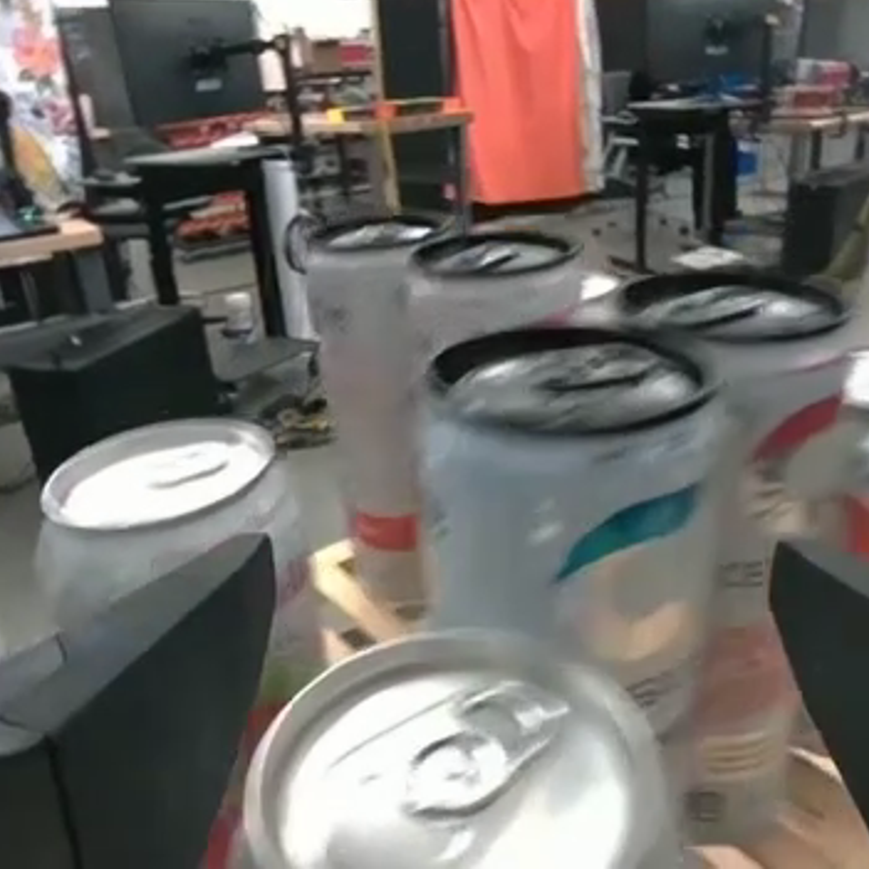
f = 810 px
[INFO] forward gap from the fingertips along the tool axis to the raspberry Spindrift can at <768, 325> (centimeters): 7.7
[INFO] sideways offset of the raspberry Spindrift can at <768, 325> from fingertips (centimeters; use signs: + is right): 5.9
[INFO] end effector lateral offset to the silver-topped can at <174, 486> (centimeters; positive means right): -7.7
[INFO] forward distance from fingertips along the tool axis to the silver-topped can at <174, 486> (centimeters): 8.0
